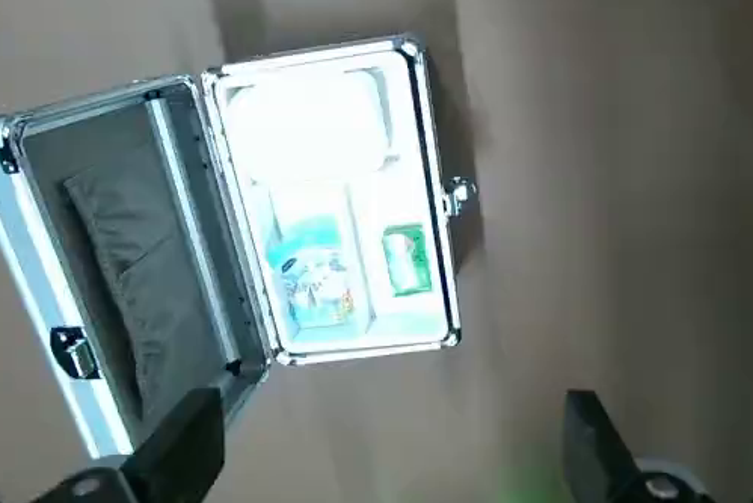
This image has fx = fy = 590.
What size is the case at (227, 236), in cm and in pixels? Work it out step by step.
Real span ≈ 27.9 cm
Edge pixels: (23, 296), (441, 174)
Apparent span = √((441 - 23)² + (296 - 174)²) = 435 px
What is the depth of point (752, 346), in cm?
63.1
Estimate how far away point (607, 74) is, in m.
0.539
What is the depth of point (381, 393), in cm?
65.9
